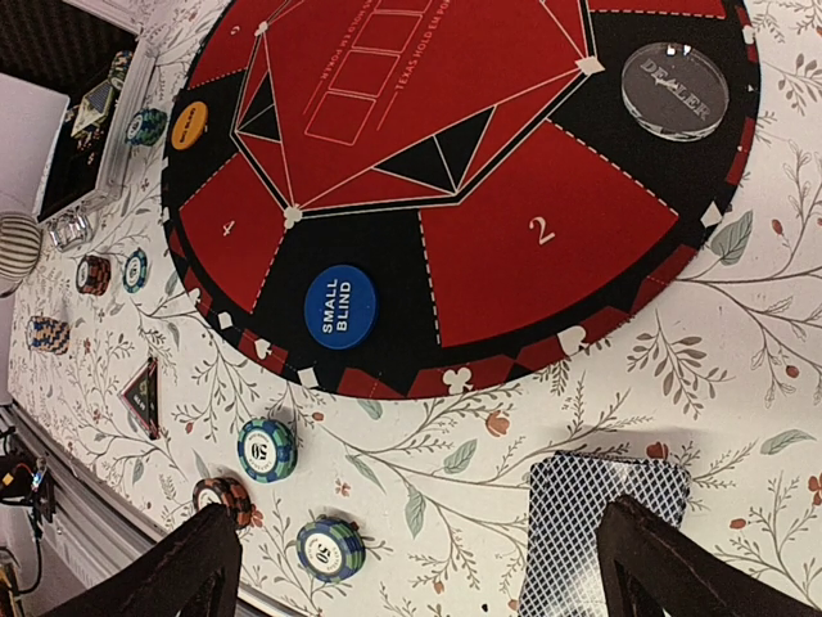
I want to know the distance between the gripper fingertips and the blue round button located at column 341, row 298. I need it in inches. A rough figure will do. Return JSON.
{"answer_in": 7}
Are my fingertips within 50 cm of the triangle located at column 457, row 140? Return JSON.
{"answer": true}
